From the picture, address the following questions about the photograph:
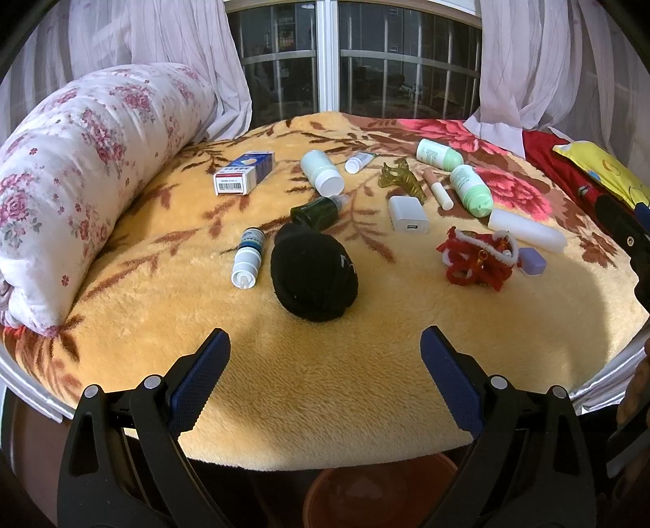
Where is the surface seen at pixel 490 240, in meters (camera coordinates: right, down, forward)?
(0.132, -0.020, 0.171)

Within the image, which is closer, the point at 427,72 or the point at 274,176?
the point at 274,176

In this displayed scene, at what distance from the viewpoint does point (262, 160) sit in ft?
1.106

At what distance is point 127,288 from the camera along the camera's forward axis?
18.2cm

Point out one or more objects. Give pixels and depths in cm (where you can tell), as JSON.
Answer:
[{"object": "rolled floral quilt", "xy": [81, 171]}, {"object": "white charger", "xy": [407, 214], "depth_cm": 27.0}, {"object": "blue-and-white box", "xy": [244, 173], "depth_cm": 29.4}, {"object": "yellow floral blanket", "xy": [325, 366], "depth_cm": 13.9}, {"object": "small white spray bottle", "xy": [248, 264], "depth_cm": 18.6}, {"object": "orange bin", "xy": [382, 492]}]

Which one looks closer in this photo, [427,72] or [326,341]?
[326,341]

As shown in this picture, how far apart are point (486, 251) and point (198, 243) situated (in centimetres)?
26.6

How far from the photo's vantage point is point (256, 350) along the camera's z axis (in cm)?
14.5

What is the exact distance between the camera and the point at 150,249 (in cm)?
23.4

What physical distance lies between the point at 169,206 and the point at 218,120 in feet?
1.206

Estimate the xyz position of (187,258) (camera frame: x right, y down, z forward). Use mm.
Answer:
(-137, -6, 219)

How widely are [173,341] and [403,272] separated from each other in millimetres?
183

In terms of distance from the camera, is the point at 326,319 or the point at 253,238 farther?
the point at 253,238

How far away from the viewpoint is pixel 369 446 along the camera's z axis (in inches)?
4.22

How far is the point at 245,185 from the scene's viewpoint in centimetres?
29.9

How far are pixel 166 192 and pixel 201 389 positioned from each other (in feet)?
1.213

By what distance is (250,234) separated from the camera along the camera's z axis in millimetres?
214

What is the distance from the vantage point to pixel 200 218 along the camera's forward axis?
0.945 ft
